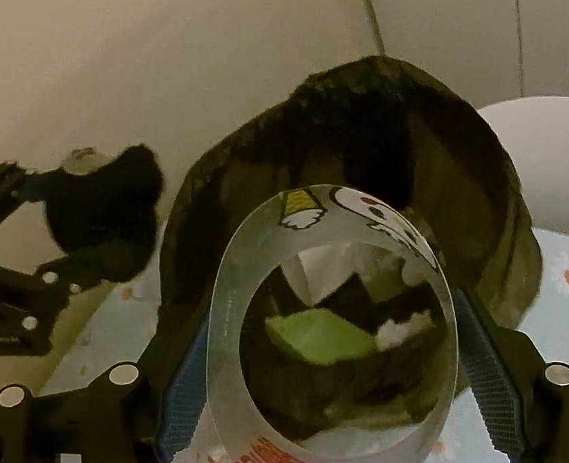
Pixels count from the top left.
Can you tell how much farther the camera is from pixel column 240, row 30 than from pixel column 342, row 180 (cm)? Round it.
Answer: approx. 28 centimetres
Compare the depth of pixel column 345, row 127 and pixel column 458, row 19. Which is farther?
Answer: pixel column 458, row 19
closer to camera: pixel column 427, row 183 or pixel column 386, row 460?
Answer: pixel column 386, row 460
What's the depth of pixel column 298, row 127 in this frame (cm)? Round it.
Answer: approx. 34 centimetres
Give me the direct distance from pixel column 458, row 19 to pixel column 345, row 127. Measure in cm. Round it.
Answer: approx. 105 centimetres
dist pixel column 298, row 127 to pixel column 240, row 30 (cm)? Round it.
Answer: approx. 43 centimetres
